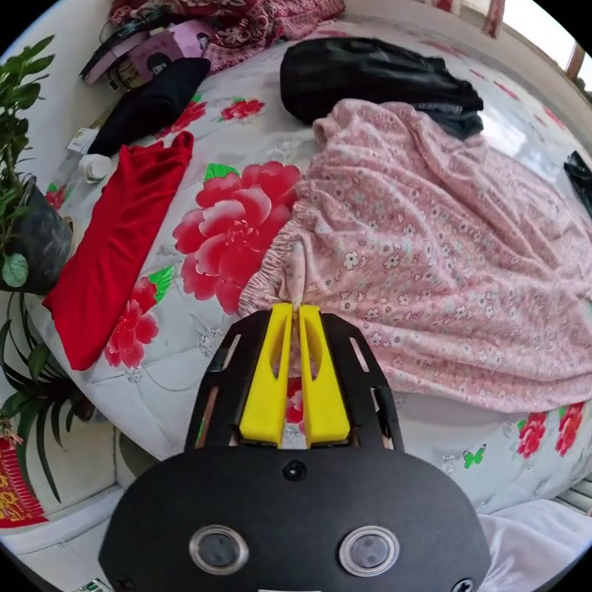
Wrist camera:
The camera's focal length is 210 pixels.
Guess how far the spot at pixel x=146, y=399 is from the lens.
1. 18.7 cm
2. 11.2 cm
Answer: 1
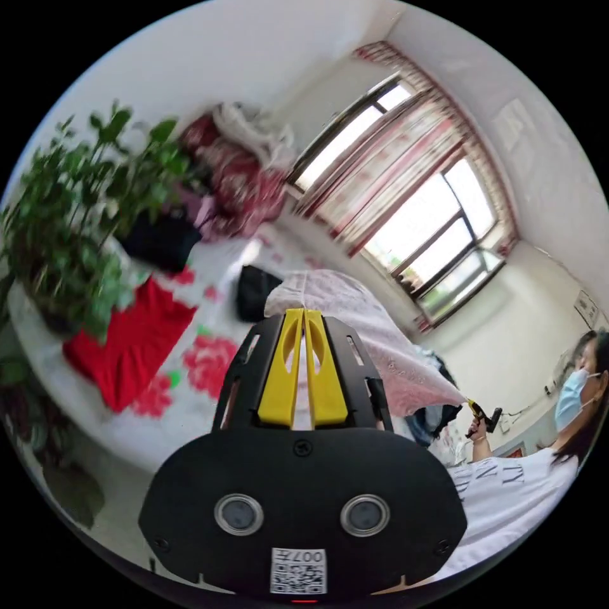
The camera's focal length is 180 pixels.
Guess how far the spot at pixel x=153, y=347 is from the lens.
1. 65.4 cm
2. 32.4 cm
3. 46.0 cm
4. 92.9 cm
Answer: 2
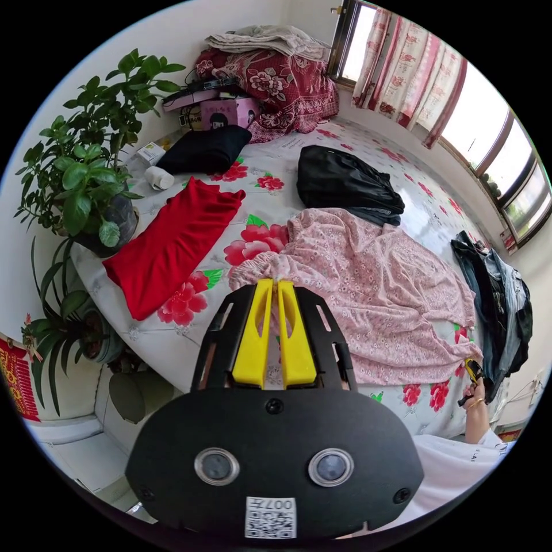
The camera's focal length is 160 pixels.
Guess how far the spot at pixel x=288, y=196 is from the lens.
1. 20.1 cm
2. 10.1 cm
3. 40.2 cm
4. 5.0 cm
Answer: 3
